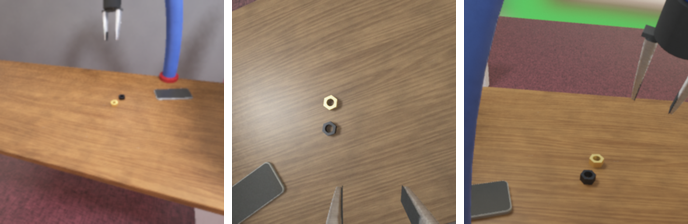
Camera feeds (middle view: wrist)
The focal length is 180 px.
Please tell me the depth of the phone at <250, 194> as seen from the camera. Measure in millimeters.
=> approx. 365 millimeters
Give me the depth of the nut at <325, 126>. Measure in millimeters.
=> approx. 355 millimeters
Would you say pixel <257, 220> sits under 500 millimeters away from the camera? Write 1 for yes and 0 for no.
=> 1
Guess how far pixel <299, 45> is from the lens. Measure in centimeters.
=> approx. 40.0 centimeters
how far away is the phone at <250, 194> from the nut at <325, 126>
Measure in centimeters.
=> approx. 21.0 centimeters
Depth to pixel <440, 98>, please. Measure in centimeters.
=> approx. 34.1 centimeters
